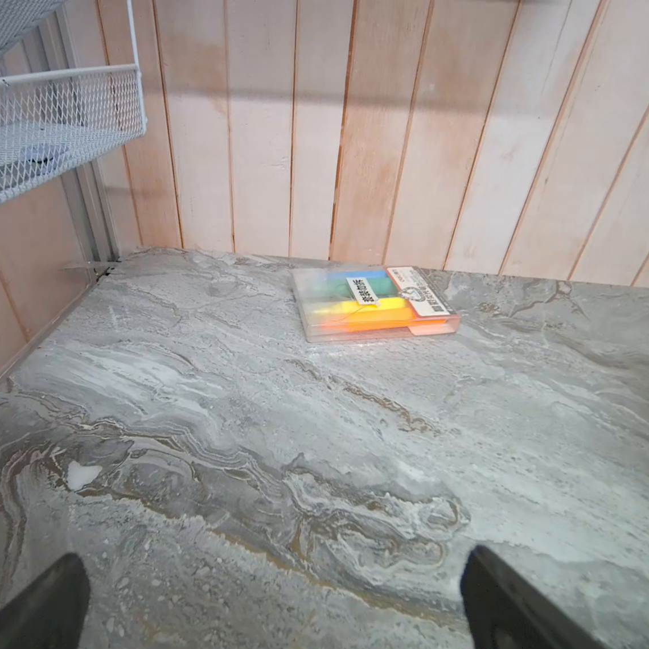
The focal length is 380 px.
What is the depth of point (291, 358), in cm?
31.3
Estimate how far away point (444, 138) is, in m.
0.385
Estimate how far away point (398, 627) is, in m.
0.173
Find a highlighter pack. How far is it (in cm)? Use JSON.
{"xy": [378, 302], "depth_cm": 34.8}
